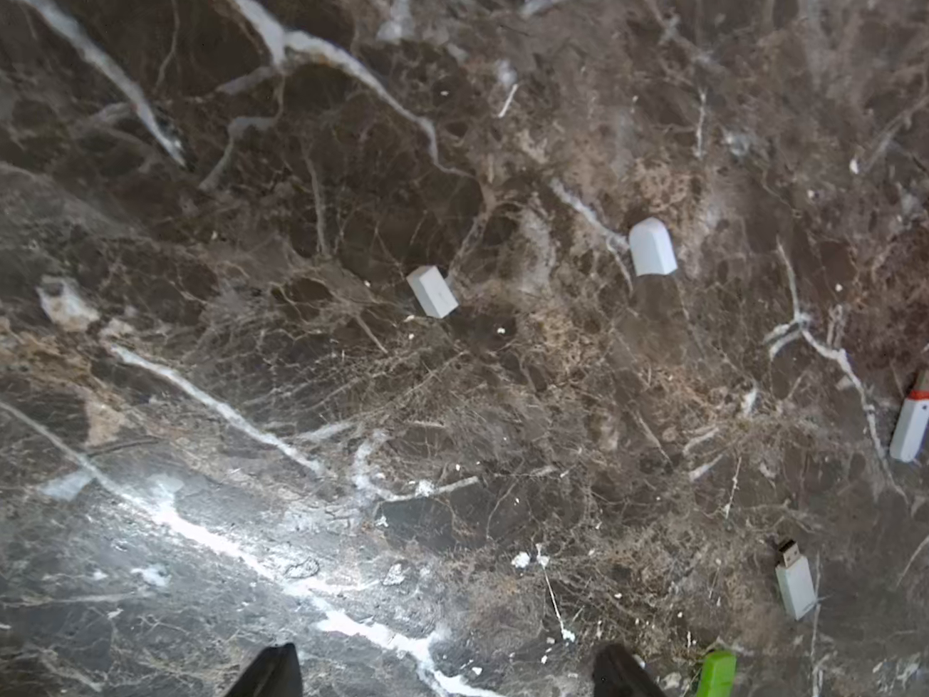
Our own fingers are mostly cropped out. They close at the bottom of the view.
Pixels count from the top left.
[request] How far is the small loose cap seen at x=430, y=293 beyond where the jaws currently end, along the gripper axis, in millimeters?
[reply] 104 millimeters.
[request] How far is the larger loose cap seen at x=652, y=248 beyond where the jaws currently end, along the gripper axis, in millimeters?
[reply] 142 millimeters.
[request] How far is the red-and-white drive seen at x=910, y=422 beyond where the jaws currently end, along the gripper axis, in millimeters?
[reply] 199 millimeters.
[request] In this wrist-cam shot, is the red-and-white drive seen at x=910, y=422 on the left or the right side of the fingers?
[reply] Right.
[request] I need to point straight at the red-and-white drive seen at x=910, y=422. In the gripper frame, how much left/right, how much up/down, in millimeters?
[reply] Right 295 millimeters; down 58 millimeters.
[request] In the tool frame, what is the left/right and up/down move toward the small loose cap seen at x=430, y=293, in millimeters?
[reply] Left 4 millimeters; up 44 millimeters.
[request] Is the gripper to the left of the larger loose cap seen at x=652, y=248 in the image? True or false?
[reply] True.
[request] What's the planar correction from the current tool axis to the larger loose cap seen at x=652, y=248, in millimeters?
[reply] Right 88 millimeters; up 51 millimeters.
